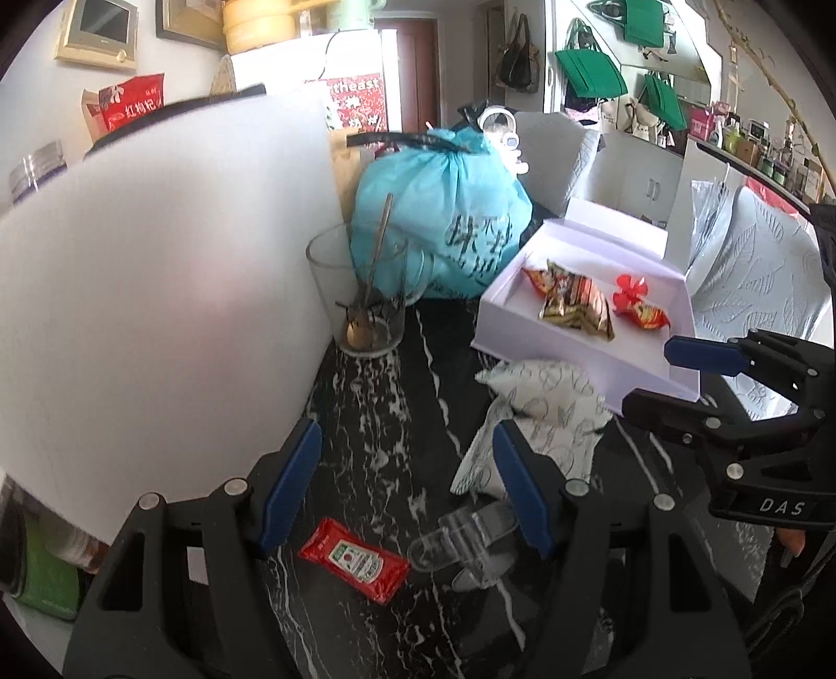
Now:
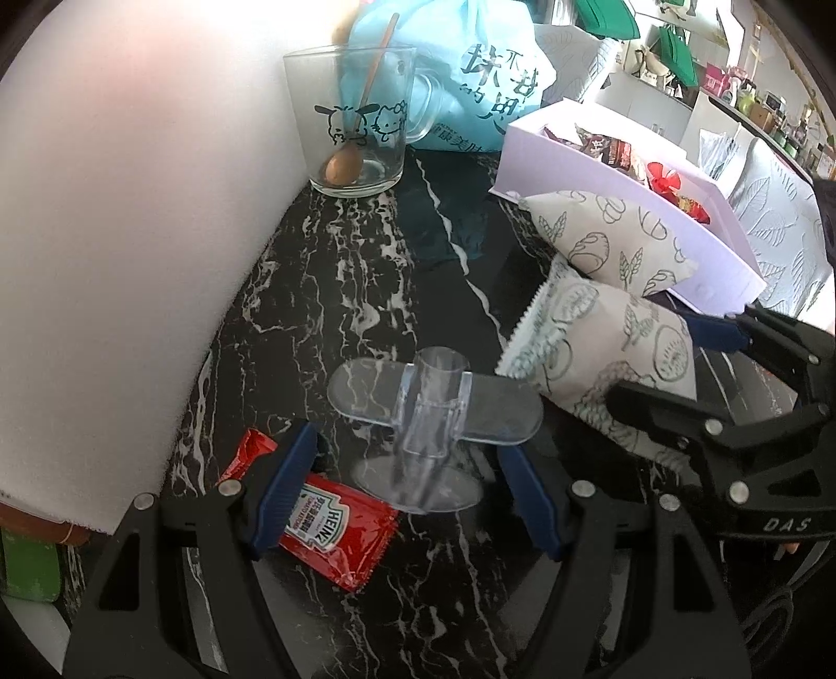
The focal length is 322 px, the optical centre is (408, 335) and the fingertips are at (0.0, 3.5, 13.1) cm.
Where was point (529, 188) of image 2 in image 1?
[499, 347]
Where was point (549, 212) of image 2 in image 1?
[504, 389]
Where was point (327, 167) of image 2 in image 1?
[347, 332]
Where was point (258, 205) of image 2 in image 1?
[298, 359]
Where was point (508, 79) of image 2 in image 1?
[484, 243]
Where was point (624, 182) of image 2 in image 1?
[569, 342]
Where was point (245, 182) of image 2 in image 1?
[286, 340]
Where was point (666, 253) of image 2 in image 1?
[591, 406]
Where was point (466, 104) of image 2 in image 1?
[452, 266]
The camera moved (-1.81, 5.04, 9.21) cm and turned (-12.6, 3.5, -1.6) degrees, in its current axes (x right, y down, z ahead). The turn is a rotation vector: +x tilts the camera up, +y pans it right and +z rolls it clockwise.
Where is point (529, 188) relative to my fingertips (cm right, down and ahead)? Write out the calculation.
In image 1: (499, 347)
Lens distortion: too large to triangulate
Depth ≈ 20.0 cm
Right of the camera ≈ 8.6 cm
Down from the camera ≈ -10.5 cm
Offset = (right, down, depth) - fingertips = (8.6, -10.5, 20.0) - (0.0, 3.5, 13.1) = (8.6, -14.0, 6.9) cm
Would closing now pinch that exact spot? no
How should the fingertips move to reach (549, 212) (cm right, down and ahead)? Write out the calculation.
In image 1: (504, 389)
Lens distortion: too large to triangulate
Depth ≈ 13.6 cm
Right of the camera ≈ 6.8 cm
Down from the camera ≈ -5.9 cm
Offset = (right, down, depth) - fingertips = (6.8, -5.9, 13.6) - (0.0, 3.5, 13.1) = (6.8, -9.4, 0.5) cm
Would closing now pinch that exact spot? no
